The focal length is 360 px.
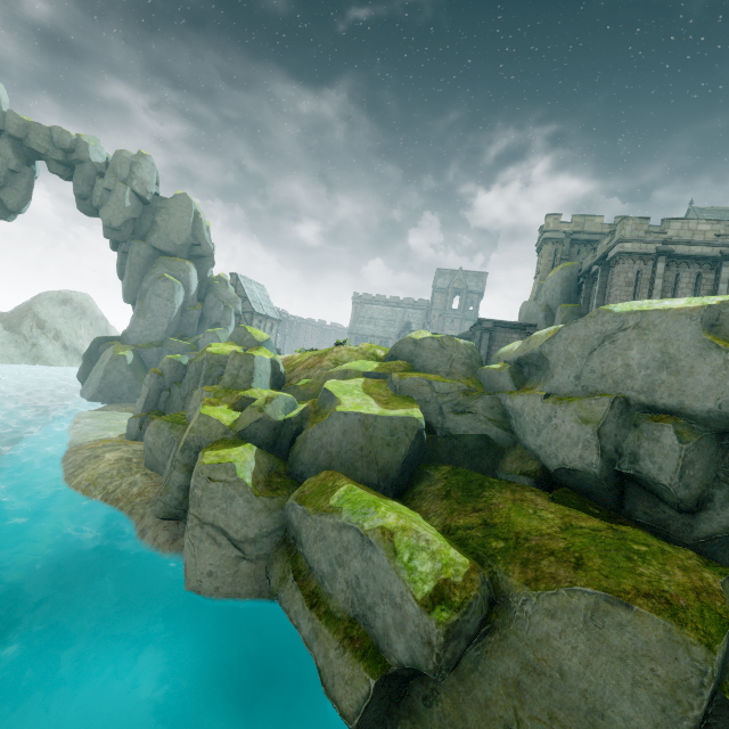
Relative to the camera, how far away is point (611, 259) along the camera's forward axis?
22.4 m

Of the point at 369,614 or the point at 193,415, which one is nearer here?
the point at 369,614

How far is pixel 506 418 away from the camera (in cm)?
1406

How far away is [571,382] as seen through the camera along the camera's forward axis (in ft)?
38.1

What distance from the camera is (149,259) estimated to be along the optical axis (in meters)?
43.0

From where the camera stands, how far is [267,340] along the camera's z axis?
2694 centimetres

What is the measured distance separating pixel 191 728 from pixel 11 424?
41.7 meters

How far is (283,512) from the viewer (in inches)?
472

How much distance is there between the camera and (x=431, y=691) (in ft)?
24.6

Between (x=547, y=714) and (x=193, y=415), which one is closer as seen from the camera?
(x=547, y=714)

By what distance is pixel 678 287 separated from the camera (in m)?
20.5

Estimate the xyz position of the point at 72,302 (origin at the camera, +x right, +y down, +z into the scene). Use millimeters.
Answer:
(-53955, -11464, 67312)

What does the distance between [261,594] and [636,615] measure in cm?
1004

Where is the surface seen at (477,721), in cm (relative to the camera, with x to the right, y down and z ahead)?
(214, 675, 689)

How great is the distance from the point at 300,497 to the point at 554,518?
7.16 m

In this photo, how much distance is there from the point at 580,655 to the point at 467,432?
846cm

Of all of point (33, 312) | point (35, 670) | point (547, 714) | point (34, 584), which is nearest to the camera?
point (547, 714)

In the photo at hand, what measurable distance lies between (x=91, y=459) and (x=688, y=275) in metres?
33.9

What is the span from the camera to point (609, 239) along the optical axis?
75.8ft

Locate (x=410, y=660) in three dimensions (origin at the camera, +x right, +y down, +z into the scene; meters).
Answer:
(0.89, 5.72, 7.05)

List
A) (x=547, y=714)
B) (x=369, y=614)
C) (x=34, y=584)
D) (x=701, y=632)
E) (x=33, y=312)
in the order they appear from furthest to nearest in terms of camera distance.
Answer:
(x=33, y=312) → (x=34, y=584) → (x=369, y=614) → (x=547, y=714) → (x=701, y=632)

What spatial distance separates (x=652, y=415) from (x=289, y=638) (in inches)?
483

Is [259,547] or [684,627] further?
[259,547]
